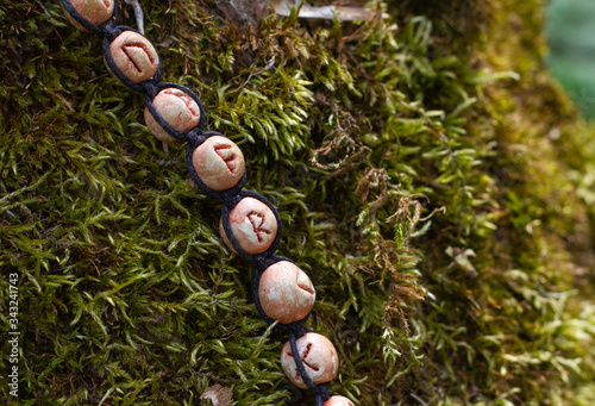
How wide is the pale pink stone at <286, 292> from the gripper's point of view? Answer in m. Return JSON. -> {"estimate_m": 0.010}
